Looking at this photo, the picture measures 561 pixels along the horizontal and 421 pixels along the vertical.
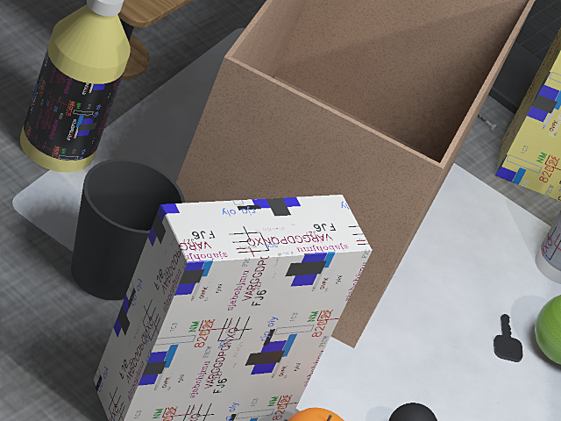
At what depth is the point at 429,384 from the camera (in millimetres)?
1833

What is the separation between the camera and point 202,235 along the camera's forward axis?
5.142ft

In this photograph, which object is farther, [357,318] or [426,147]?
[426,147]

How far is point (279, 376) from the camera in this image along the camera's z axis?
169.6 cm

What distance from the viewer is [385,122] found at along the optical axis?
205.8cm

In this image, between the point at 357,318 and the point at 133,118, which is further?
the point at 133,118

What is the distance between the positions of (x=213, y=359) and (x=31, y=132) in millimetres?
336

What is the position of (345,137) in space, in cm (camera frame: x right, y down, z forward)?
(5.3, -6.0, 171.1)

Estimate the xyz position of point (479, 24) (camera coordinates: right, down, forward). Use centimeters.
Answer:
(18.5, -17.3, 195.7)

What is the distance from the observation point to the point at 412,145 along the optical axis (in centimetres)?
206.1

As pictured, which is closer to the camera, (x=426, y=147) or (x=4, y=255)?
(x=4, y=255)

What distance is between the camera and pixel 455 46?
6.496ft

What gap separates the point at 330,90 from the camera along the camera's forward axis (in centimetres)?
206.0

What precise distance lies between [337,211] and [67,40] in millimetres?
316

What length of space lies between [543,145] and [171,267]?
590mm

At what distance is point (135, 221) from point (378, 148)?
23.4 cm

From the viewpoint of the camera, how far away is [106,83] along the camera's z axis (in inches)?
71.61
